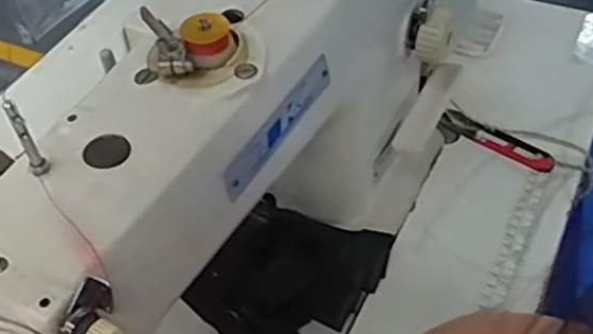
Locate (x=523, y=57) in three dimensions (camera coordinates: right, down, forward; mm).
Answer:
(226, -109, 700)

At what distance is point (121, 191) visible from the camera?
30.8 cm

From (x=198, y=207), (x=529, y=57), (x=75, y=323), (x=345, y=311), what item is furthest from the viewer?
(x=529, y=57)

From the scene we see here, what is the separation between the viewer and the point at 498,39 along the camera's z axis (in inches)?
27.57

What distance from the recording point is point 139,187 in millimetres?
313

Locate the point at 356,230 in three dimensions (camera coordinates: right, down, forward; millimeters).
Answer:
(47, 50, 554)

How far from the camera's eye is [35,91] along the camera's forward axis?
702 millimetres

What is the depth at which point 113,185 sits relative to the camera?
307mm

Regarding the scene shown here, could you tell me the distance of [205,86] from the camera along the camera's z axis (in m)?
0.347

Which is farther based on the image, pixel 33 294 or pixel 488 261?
pixel 488 261

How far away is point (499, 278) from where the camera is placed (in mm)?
526

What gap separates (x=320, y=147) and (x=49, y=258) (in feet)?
0.877

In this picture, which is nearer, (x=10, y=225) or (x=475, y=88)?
(x=10, y=225)

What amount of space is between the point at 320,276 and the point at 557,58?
0.355m

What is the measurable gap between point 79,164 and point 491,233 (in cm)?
35.0

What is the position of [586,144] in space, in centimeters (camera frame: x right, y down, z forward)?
(29.0, -2.2, 70.6)

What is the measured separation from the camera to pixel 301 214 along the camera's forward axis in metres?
0.562

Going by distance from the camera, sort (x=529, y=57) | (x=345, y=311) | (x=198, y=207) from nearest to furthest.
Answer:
(x=198, y=207) → (x=345, y=311) → (x=529, y=57)

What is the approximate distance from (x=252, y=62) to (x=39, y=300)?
157 mm

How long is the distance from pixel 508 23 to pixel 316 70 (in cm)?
37.4

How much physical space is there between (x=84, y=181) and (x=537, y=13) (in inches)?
21.94

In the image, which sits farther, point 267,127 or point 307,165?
point 307,165

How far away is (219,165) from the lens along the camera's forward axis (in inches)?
13.50
